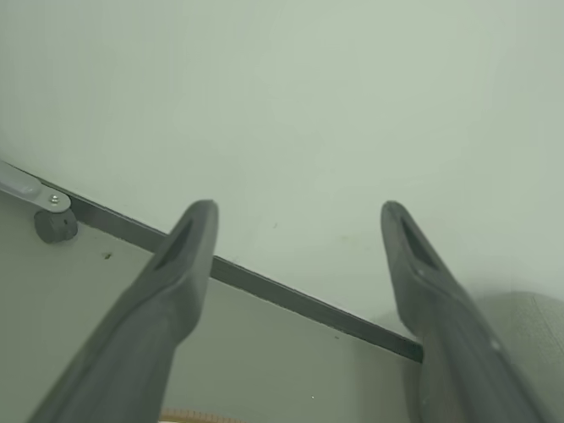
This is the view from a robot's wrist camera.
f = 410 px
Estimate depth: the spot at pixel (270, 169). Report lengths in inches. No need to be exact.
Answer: 26 inches.
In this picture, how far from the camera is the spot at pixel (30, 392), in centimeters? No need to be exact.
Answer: 51 centimeters.
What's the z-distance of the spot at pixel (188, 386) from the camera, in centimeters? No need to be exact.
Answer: 62 centimeters.
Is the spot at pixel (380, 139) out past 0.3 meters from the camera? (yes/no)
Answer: Yes.
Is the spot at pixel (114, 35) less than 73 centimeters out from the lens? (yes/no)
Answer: Yes.
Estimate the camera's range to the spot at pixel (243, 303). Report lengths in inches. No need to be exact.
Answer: 31 inches.
